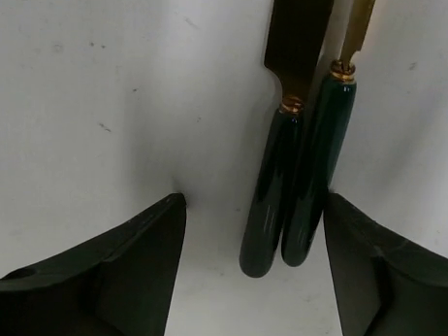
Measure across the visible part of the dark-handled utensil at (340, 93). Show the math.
Actual size ≈ 1.1 cm
Endpoints: (320, 87), (354, 97)
Size in the image = √((354 - 320)² + (97 - 87)²) = 35 px
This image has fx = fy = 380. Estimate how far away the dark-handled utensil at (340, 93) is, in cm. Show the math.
Depth = focal length × actual size / size in the image = 380 × 1.1 / 35 = 11.9 cm
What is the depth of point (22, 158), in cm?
13.6
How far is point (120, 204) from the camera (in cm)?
15.0
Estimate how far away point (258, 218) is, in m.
0.143
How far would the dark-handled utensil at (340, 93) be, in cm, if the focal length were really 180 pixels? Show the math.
Depth = focal length × actual size / size in the image = 180 × 1.1 / 35 = 5.7 cm
